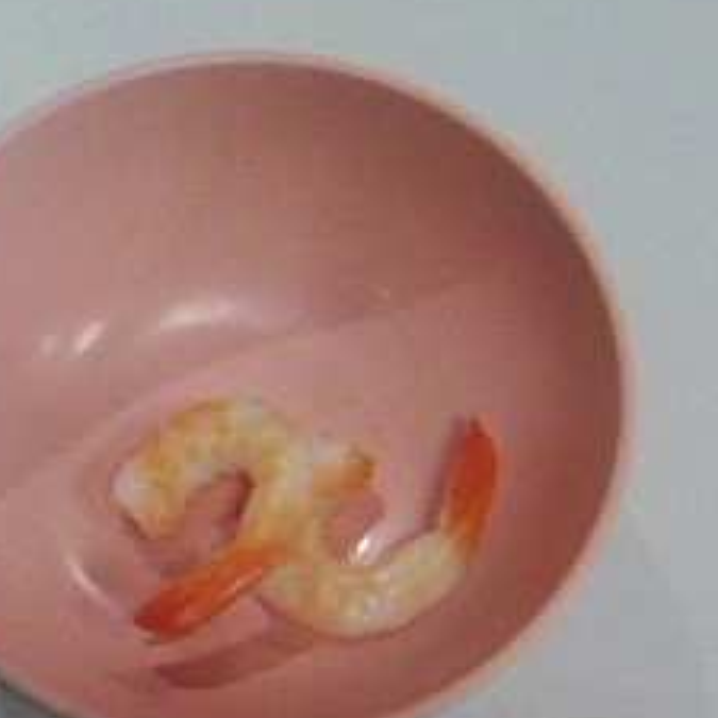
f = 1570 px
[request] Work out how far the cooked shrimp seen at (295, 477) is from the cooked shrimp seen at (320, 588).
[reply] 2.2 centimetres or so.
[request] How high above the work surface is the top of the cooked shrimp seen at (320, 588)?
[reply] It reaches 2.3 centimetres.
